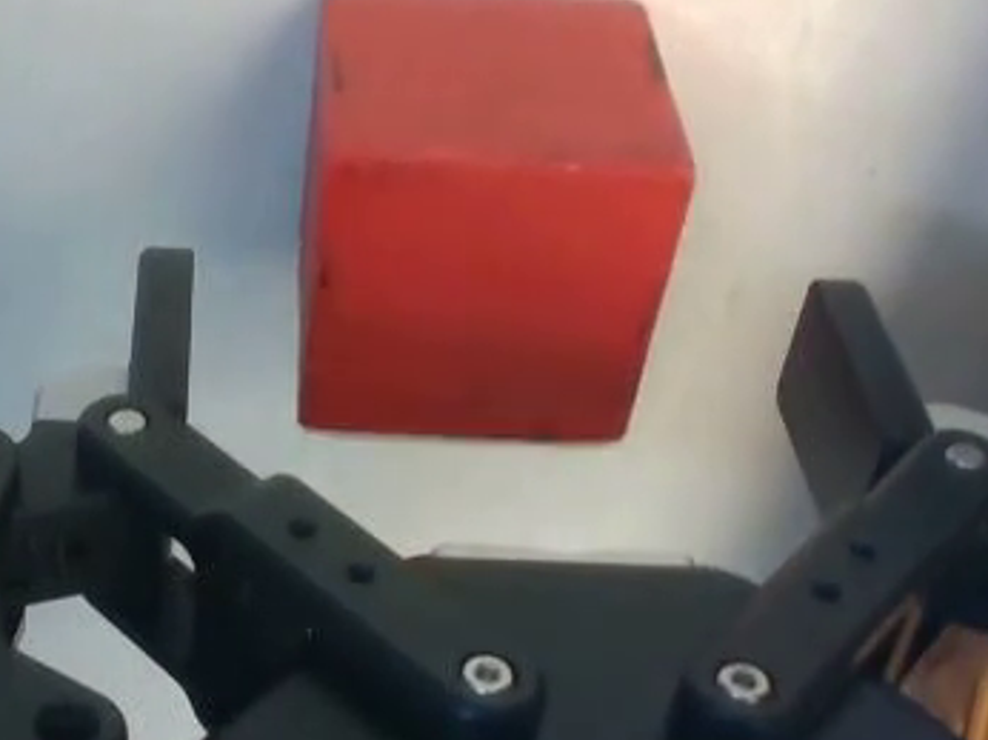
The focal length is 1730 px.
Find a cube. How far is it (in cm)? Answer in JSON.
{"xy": [489, 207], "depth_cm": 23.2}
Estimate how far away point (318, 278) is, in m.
0.240
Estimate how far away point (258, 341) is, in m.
0.310
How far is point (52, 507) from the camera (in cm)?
17.6
